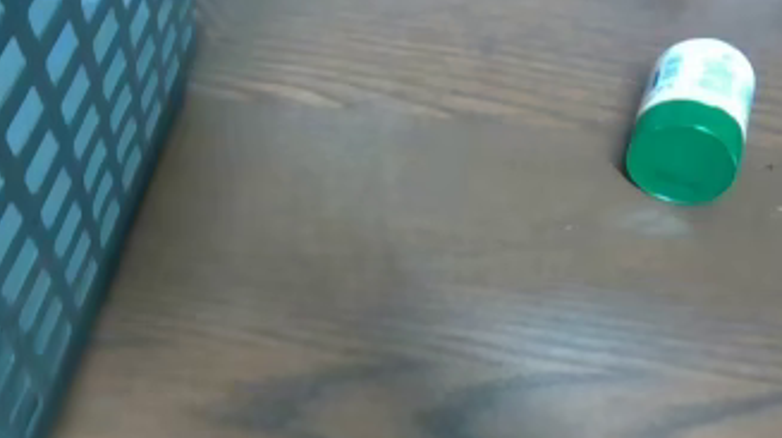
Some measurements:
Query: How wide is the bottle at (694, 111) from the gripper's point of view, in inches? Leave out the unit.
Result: 2.4
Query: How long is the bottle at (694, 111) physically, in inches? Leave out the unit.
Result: 4.0
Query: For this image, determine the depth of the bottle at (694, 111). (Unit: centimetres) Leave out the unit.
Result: 45.0
